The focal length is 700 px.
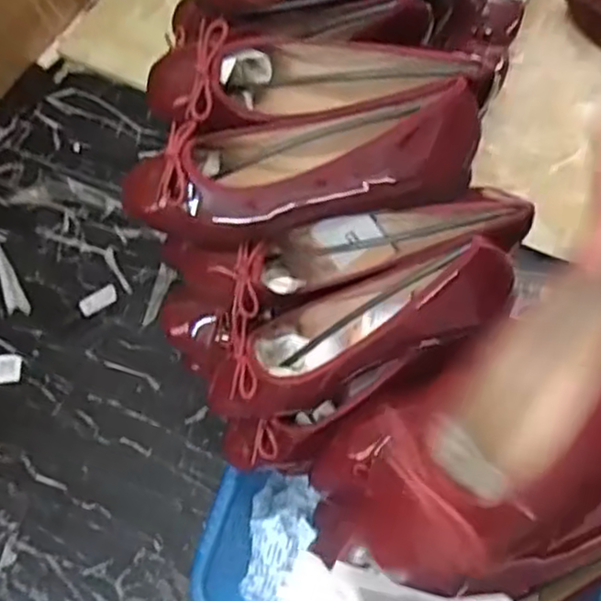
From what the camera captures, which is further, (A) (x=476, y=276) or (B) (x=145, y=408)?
(B) (x=145, y=408)

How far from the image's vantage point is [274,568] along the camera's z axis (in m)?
0.624

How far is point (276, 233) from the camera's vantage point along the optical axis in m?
0.507

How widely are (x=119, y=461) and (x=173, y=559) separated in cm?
11.6

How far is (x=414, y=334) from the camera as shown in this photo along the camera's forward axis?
476 mm

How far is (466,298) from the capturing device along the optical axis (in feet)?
1.488

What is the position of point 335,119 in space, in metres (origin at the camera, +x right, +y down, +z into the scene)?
(0.027, -0.125, 0.492)

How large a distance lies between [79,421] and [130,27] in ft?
1.719

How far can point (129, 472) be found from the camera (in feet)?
2.354

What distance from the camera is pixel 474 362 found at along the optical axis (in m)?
0.345

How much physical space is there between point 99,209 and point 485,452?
2.129ft

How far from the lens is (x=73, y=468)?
2.380 feet

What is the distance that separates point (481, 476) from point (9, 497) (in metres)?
0.557

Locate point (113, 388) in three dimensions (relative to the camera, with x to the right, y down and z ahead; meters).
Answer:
(-0.192, 0.095, 0.757)

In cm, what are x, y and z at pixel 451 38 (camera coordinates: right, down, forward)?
(13.9, -23.6, 63.1)

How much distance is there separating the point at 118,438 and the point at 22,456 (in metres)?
0.098

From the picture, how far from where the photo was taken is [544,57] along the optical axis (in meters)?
0.848

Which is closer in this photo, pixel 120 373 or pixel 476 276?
pixel 476 276

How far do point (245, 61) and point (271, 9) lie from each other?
0.174ft

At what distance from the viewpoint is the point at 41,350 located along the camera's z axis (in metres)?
0.788
